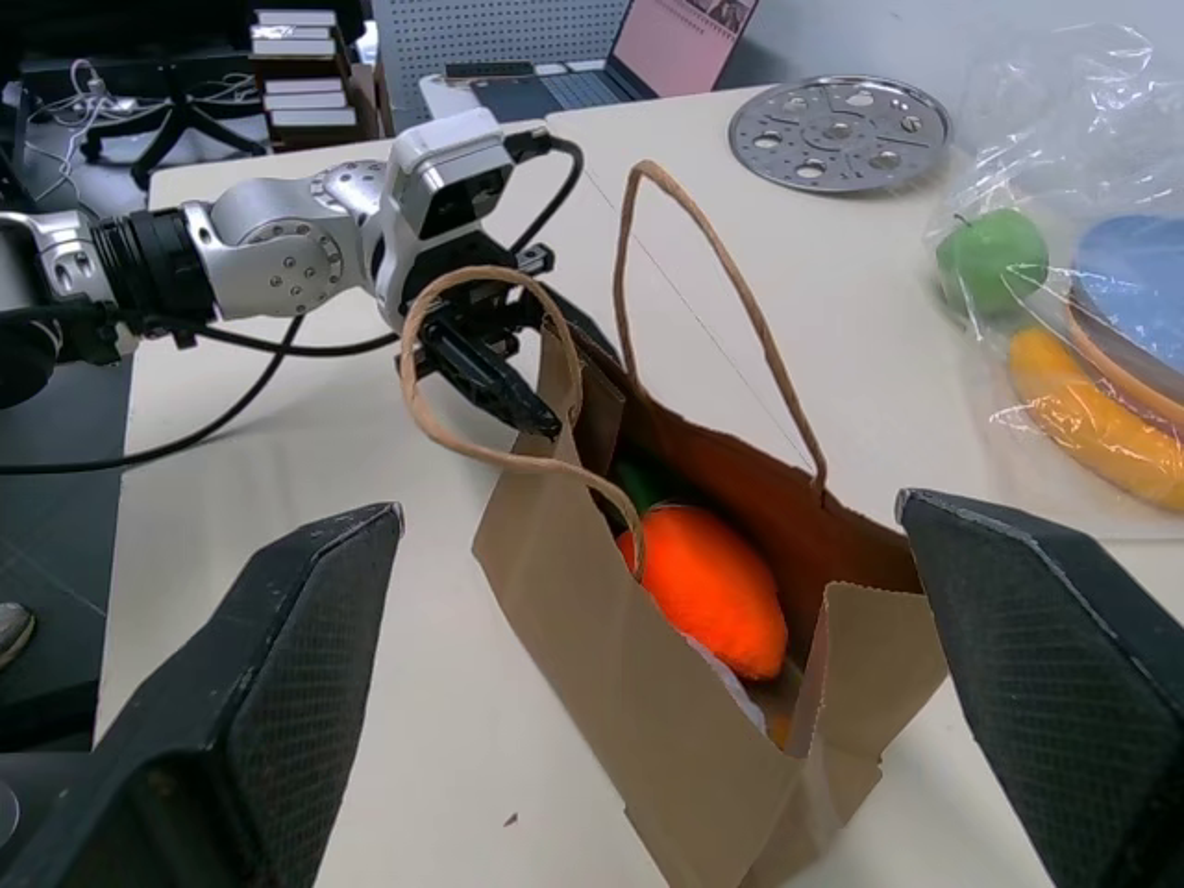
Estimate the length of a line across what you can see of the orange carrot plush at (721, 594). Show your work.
Real span ≈ 8.3 cm
Opposite edges: (644, 517), (783, 656)
Span in the image = √((783 - 644)² + (656 - 517)²) = 197 px
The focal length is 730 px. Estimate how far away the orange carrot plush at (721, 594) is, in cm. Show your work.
Distance from the camera = focal length · real span / span in the image = 730 · 8.3 / 197 = 30.8 cm
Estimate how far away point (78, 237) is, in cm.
31.3
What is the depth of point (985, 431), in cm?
45.7
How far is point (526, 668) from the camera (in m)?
0.34
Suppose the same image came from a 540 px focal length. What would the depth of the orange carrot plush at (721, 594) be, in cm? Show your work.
Distance from the camera = focal length · real span / span in the image = 540 · 8.3 / 197 = 22.8 cm
